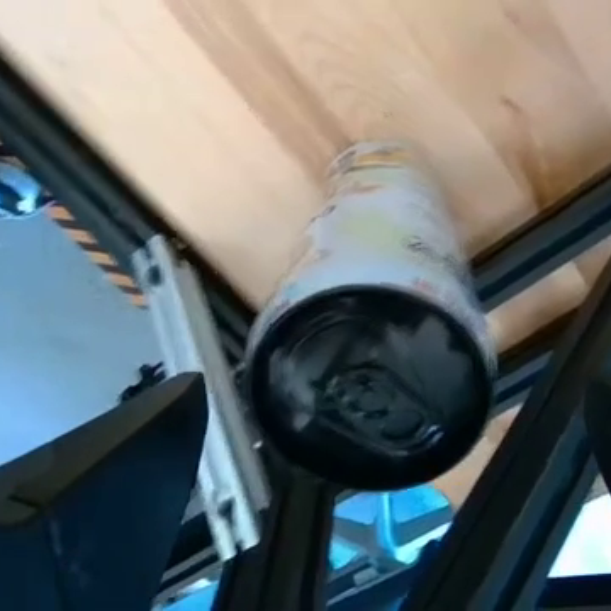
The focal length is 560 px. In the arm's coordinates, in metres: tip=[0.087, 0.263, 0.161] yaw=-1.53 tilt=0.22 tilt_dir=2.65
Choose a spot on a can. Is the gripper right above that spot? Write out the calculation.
Can: at (374, 314)
Spot straight below the gripper: (404, 362)
Gap right in the image ~ -0.007 m
Gap up in the image ~ 0.010 m
Image right, in the arm's axes = (cos(yaw), sin(yaw)) = (cos(-1.53), sin(-1.53)) = (0.041, -0.999)
Image up, in the arm's axes = (-sin(yaw), cos(yaw)) = (0.999, 0.041)
Move = gap right * image right + gap up * image up = -0.007 * (0.041, -0.999) + 0.010 * (0.999, 0.041) = (0.010, 0.007) m
New position = tip + move = (0.087, 0.263) + (0.010, 0.007) = (0.097, 0.270) m
Length of the move = sqrt(0.010**2 + 0.007**2) = 0.012 m
Lined up (within 0.02 m)? 0.012 < 0.02, so yes
